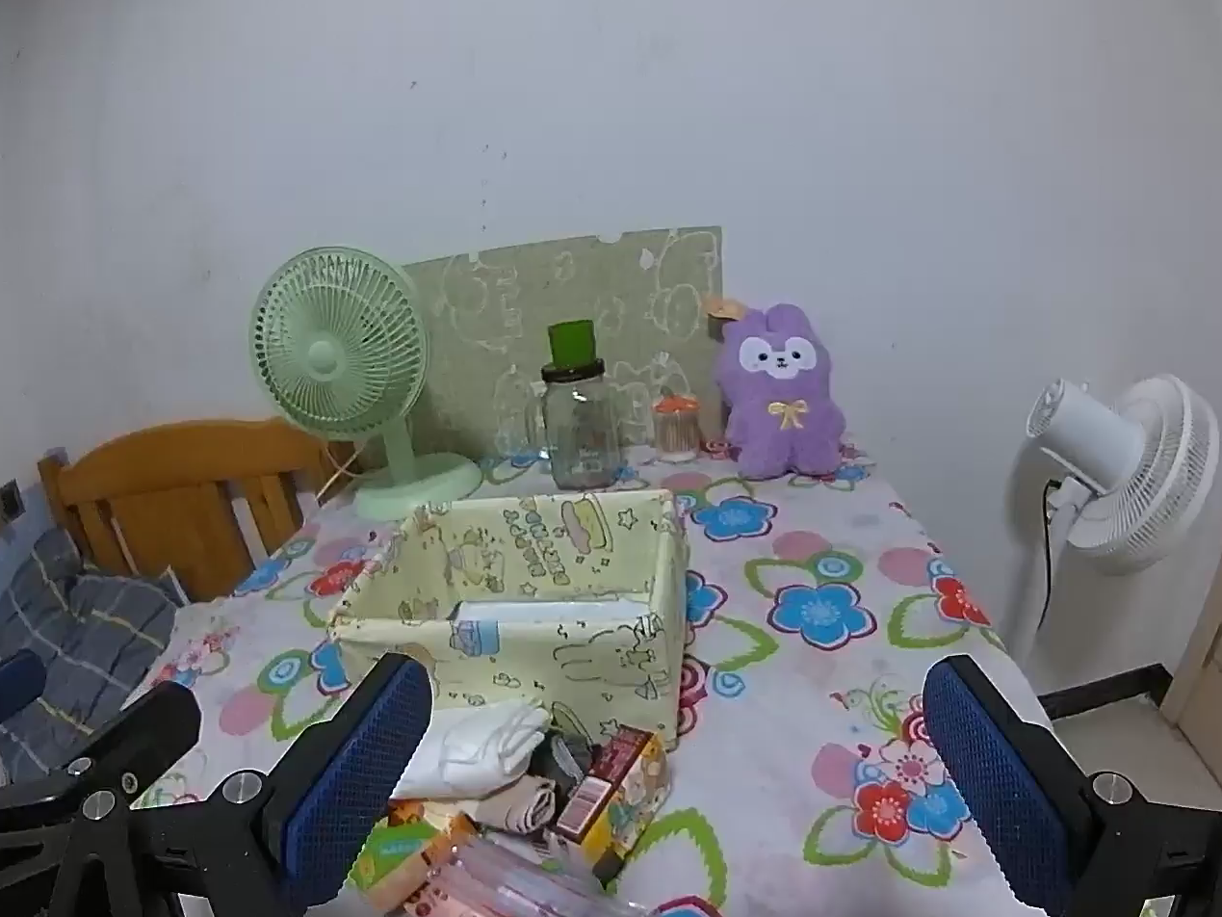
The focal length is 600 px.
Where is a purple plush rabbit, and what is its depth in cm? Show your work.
Pixel: (774, 367)
Edge pixels: (728, 402), (829, 385)
Apparent size = sqrt((829 - 728)^2 + (402 - 385)^2) = 102 px
Real size ≈ 11.8 cm
Distance = focal length * real size / apparent size = 600 * 11.8 / 102 = 69.4 cm
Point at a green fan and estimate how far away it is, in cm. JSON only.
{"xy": [335, 336], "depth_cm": 50.5}
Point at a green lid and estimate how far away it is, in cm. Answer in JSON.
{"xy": [571, 341], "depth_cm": 61.5}
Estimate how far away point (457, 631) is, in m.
0.286
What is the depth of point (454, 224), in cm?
67.3
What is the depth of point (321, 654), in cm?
40.9
